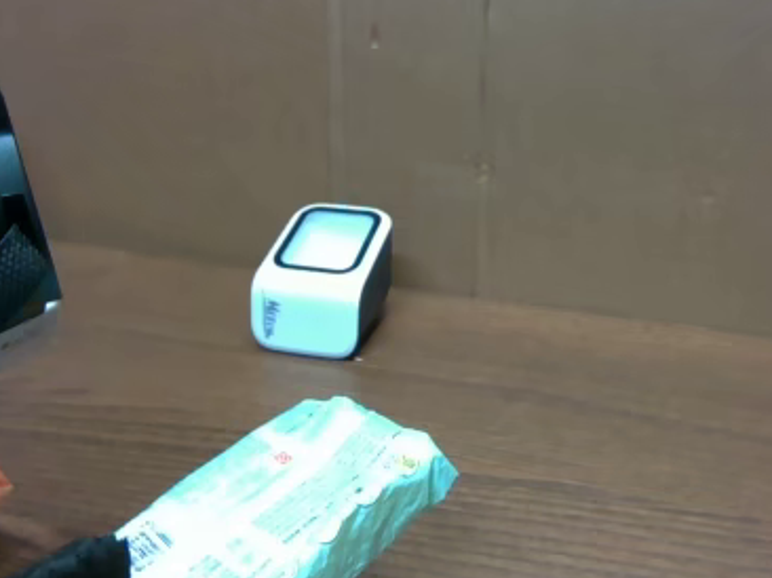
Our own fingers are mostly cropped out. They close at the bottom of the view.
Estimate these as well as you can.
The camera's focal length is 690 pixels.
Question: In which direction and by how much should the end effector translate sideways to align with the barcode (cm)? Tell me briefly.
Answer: My estimate is 9.0 centimeters to the left.

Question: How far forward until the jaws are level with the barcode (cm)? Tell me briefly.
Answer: Still 8.2 centimeters.

